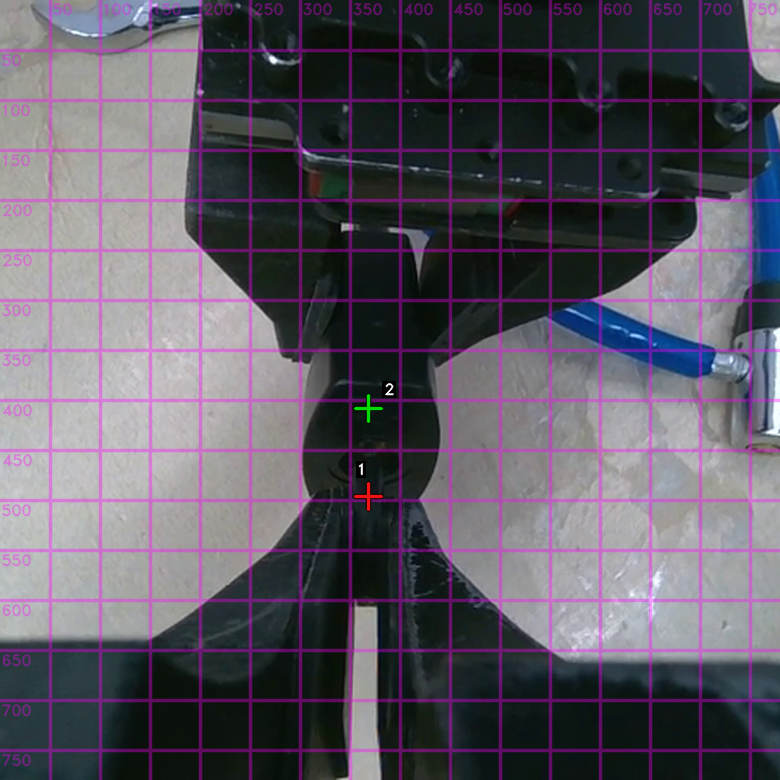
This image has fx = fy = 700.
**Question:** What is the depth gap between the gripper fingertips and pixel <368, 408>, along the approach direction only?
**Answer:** 1.2cm

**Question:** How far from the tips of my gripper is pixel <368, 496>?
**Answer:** 1.2cm

